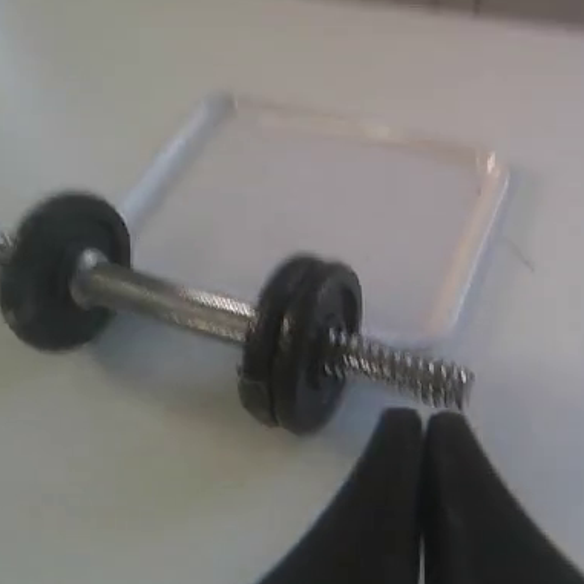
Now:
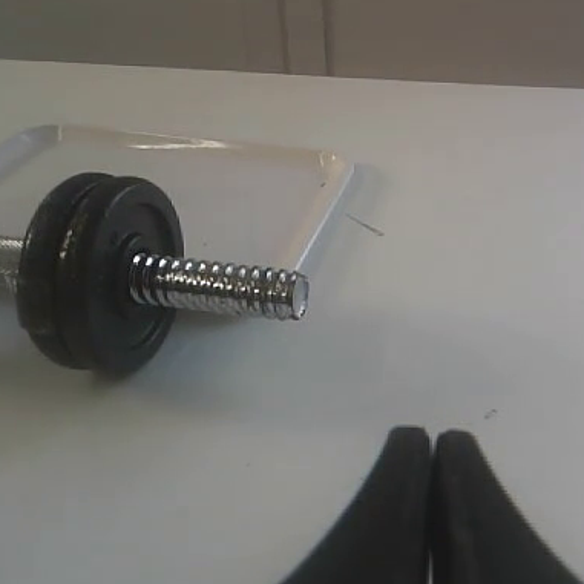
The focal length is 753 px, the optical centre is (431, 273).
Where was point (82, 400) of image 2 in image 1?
[281, 440]
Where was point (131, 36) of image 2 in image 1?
out of view
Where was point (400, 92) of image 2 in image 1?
[558, 67]
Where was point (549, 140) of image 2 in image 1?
out of view
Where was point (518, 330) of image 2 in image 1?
out of view
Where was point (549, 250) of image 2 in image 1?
out of view
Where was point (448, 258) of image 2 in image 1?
out of view
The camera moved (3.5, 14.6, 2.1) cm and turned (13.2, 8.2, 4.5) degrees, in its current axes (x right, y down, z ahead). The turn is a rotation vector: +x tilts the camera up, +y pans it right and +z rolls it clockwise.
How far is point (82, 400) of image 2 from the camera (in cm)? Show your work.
Match in image 1: (281, 440)
Lens distortion: small
With the camera's turn undone = (281, 440) rotated by (-13.2, -8.2, -4.5) degrees = (169, 665)
Disparity in y = 665 − 400 = 265 px
Pixels from centre = 665 − 273 = 392 px
Depth = (focal length × move down − pixels from centre × move ahead) / disparity = (753 × 14.6 − 392 × 2.1) / 265 = (10993.8 − 823.2) / 265 = 10170.6 / 265 = 38.4 cm
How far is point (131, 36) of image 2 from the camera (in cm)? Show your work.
Match in image 1: out of view, so can't triangulate
Estimated depth ≈ 85.3 cm
